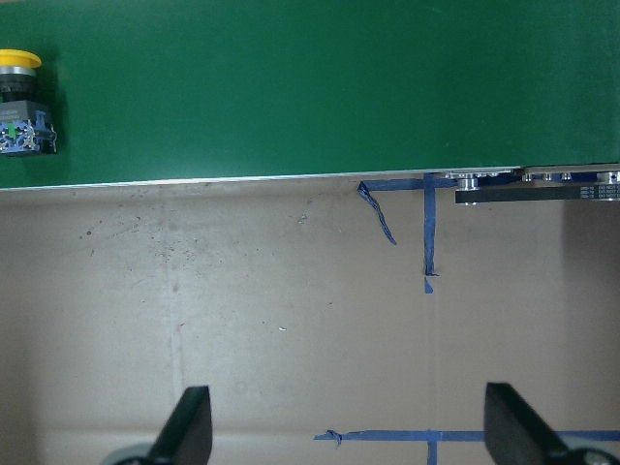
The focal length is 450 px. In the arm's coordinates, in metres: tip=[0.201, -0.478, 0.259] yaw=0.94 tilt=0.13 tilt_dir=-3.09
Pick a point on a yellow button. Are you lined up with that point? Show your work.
Yellow button: at (20, 96)
Going straight down, the gripper lands at: (350, 290)
Offset right in the image ≈ -0.248 m
Offset up in the image ≈ 0.166 m
Image right, in the arm's axes = (cos(yaw), sin(yaw)) = (cos(0.94), sin(0.94)) = (0.590, 0.808)
Image up, in the arm's axes = (-sin(yaw), cos(yaw)) = (-0.808, 0.590)
Move = offset right × image right + offset up × image up = -0.248 × (0.590, 0.808) + 0.166 × (-0.808, 0.590) = (-0.280, -0.102) m
New position = tip + move = (0.201, -0.478) + (-0.280, -0.102) = (-0.079, -0.580) m
Distance to move = √((-0.280)² + (-0.102)²) = 0.298 m
Lined up (within 0.02 m)? 0.298 ≥ 0.02, so no
